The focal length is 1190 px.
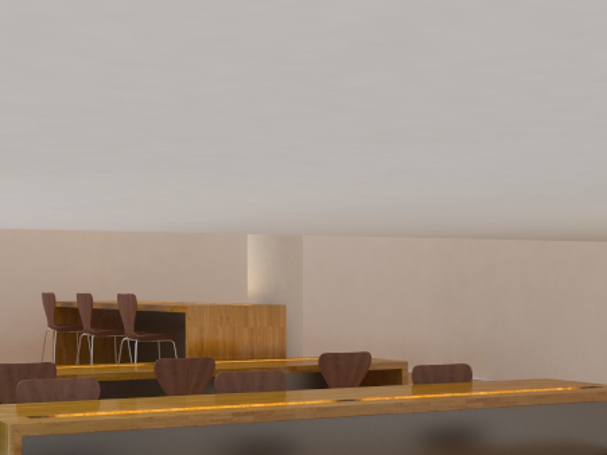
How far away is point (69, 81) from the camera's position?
2.40 ft

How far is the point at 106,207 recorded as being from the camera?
6.19 feet

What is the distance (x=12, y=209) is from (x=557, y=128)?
3.85ft

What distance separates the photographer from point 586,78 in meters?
0.73

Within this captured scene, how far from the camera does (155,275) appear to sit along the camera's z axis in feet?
39.2

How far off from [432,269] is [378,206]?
8226 millimetres

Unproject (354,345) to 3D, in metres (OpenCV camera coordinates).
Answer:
(0.48, 1.10, 11.12)

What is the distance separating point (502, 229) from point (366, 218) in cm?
53

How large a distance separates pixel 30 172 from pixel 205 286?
35.9 feet

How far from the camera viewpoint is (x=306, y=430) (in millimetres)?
4993

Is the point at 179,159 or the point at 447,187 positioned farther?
the point at 447,187

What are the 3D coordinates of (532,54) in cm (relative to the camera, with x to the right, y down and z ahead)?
(12, -9, 65)

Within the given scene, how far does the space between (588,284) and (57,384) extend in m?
4.30

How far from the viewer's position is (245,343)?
27.4 ft

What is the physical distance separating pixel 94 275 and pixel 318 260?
219cm

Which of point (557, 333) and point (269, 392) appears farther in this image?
point (557, 333)

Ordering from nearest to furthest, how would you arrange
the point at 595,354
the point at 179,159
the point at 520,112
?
the point at 520,112 < the point at 179,159 < the point at 595,354

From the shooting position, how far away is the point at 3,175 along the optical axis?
134 cm

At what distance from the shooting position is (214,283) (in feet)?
40.2

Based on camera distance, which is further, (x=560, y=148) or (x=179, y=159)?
(x=179, y=159)

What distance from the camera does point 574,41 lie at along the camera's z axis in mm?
615

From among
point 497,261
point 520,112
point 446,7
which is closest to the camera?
point 446,7

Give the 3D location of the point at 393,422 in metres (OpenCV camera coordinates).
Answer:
(0.40, 0.85, 5.20)
